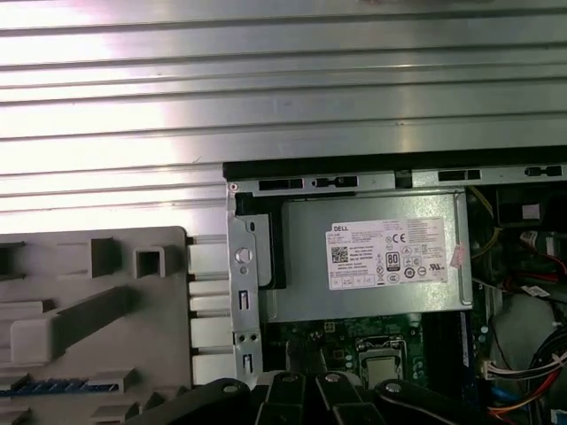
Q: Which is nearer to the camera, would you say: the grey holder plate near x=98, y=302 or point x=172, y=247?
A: the grey holder plate near x=98, y=302
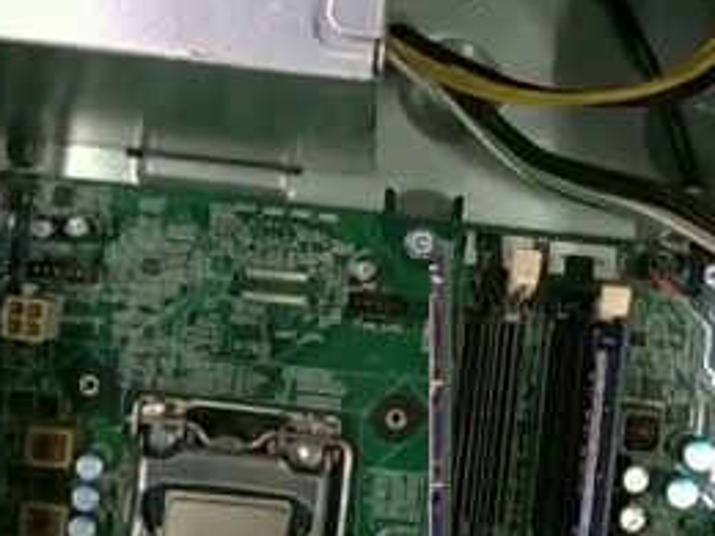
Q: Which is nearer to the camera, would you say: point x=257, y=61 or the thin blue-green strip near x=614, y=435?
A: point x=257, y=61
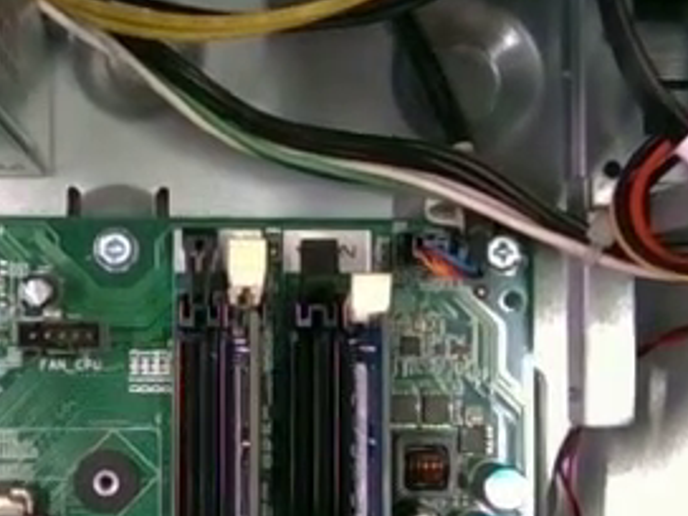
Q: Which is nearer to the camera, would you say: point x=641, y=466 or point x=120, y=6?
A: point x=120, y=6
